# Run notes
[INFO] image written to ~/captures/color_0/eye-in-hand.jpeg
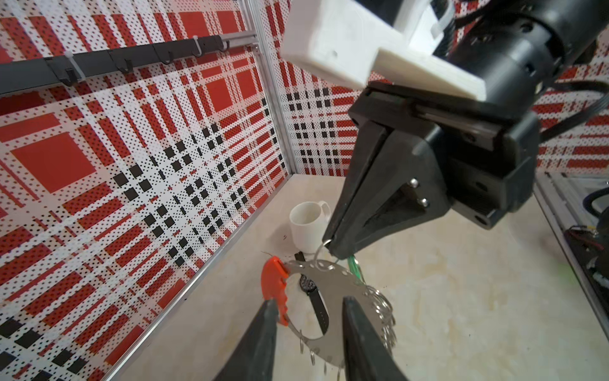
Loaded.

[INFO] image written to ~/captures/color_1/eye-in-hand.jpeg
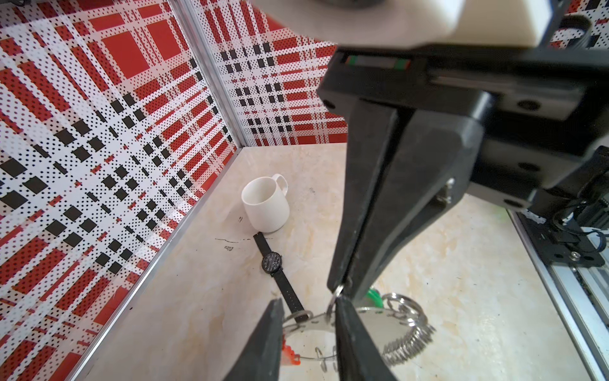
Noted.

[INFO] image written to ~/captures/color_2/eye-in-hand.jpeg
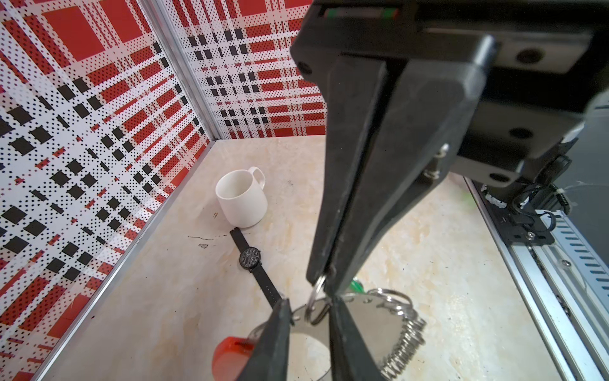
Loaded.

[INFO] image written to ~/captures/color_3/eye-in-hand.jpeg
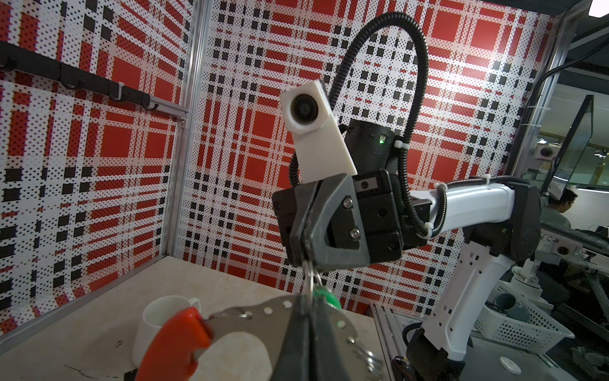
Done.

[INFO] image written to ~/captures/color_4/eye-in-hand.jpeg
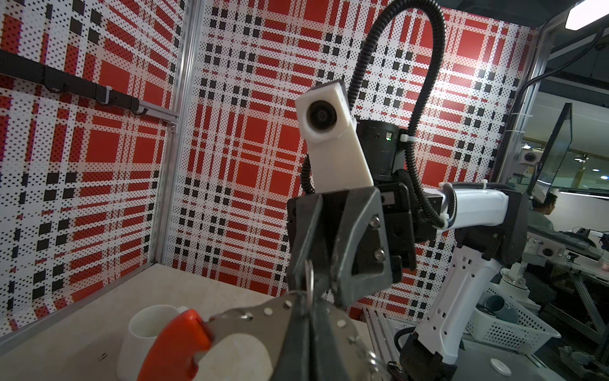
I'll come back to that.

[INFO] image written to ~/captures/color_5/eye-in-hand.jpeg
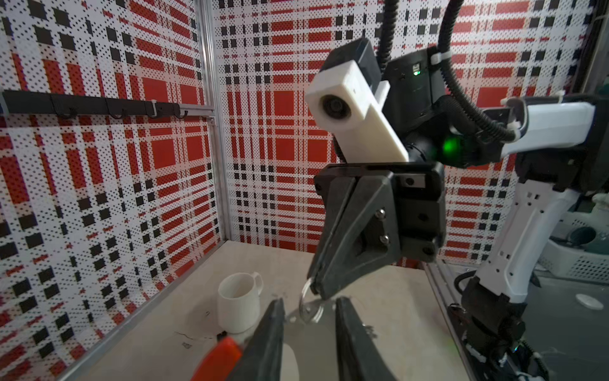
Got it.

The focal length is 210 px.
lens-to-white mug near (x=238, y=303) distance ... 451 millimetres
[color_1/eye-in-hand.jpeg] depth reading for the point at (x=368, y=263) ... 88 millimetres
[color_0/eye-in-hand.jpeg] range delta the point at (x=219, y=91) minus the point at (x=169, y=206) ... 78 millimetres
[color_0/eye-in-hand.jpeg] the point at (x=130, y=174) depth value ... 436 millimetres
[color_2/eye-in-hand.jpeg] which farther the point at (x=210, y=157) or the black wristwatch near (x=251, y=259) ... the point at (x=210, y=157)
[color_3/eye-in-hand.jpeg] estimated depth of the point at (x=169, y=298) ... 438 millimetres
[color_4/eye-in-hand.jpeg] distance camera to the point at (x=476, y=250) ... 388 millimetres
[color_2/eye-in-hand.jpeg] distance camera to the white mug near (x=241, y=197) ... 412 millimetres
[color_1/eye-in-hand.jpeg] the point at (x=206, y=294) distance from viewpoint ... 414 millimetres
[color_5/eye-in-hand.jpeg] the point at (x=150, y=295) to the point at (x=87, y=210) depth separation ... 148 millimetres
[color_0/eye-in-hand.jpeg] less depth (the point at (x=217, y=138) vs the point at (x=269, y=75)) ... the point at (x=217, y=138)
